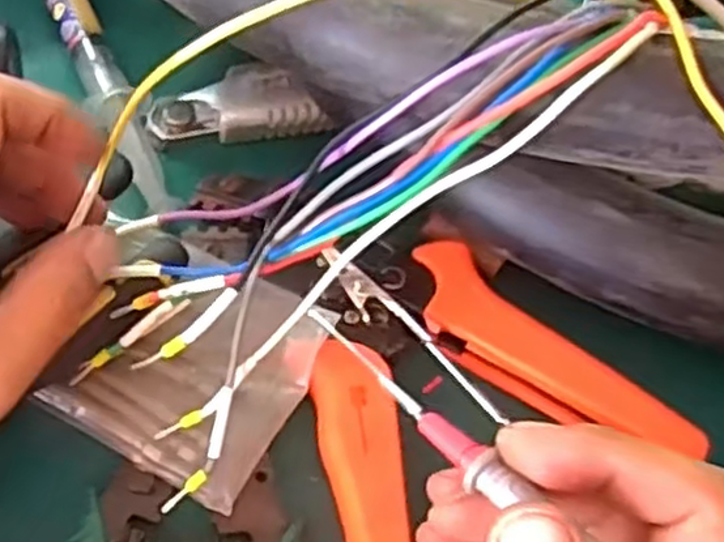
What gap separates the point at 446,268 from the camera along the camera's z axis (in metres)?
0.325

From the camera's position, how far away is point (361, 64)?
290 millimetres

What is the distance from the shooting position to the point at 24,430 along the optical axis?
0.279 metres

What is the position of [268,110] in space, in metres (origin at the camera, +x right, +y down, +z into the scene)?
(-0.037, -0.061, 0.357)

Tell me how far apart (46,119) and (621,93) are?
0.525 feet

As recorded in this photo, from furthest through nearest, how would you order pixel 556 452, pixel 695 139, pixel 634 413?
pixel 634 413 > pixel 695 139 > pixel 556 452

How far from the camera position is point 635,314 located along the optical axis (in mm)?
321

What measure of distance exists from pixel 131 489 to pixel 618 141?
0.177 meters

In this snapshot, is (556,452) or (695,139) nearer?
(556,452)

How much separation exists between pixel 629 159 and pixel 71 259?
16.5cm

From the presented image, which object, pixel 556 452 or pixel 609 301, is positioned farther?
pixel 609 301

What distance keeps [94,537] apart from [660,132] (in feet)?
0.660

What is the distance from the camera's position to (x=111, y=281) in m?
0.280

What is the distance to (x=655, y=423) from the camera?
1.003 ft

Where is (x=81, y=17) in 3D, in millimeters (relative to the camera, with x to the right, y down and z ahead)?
(-116, -105, 372)

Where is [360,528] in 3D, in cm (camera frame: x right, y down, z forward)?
(-0.1, 7.6, 27.1)

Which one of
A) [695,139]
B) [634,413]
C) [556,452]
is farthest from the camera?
[634,413]

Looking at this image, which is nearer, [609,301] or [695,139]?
[695,139]

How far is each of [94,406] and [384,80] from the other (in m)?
0.136

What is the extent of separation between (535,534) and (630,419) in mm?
119

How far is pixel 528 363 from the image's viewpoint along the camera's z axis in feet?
1.032

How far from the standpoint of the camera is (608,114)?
0.279 meters

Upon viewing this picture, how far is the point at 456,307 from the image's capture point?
31.9cm
